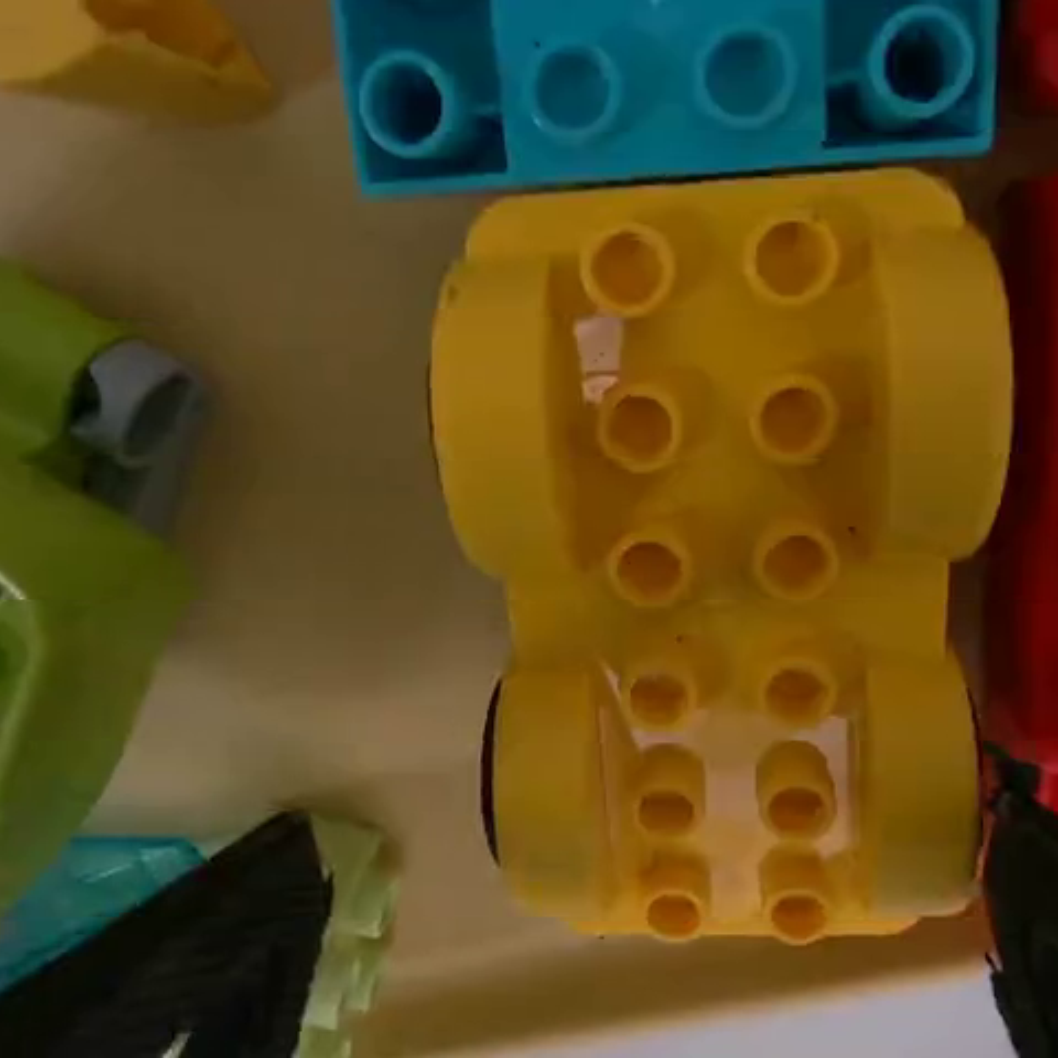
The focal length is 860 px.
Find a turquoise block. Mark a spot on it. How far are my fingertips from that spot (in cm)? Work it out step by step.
Where the fingertips would meet: at (653, 849), depth ≈ 9.5 cm
Turquoise block: at (664, 91), depth ≈ 8.4 cm
Ahead = object depth - fingertip depth = 8.4 - 9.5 = -1.1 cm
Right of the fingertips ≈ 0.1 cm
Down from the fingertips ≈ -7.8 cm
Total distance = √(ahead² + right² + down²) = √((-1.1)² + 0.1² + (-7.8)²) = 7.9 cm
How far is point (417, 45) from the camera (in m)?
0.084
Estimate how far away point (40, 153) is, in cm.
10.9
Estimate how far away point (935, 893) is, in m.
0.097
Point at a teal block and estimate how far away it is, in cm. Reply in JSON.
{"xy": [104, 893], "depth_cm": 14.1}
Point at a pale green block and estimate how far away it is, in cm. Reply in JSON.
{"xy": [347, 951], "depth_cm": 12.2}
